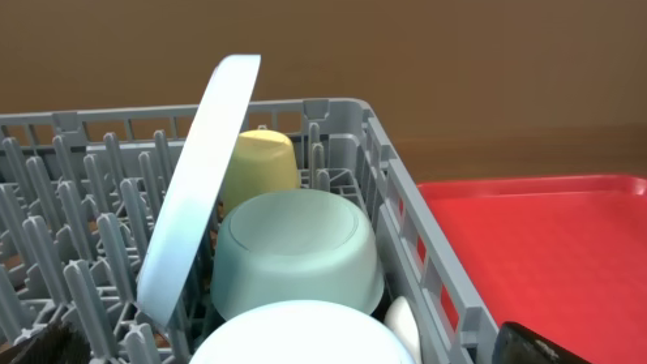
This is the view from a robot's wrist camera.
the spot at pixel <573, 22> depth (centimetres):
59.1
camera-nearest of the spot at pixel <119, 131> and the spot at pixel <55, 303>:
spot at pixel <55, 303>
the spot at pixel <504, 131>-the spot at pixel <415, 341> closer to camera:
spot at pixel <415, 341>
